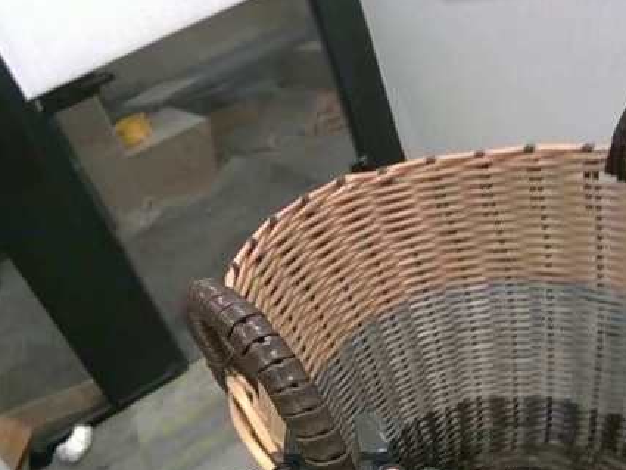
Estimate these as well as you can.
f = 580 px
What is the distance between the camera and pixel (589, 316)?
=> 0.47 m
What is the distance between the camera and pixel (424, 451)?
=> 0.50 m
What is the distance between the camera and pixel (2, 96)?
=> 1.55 m
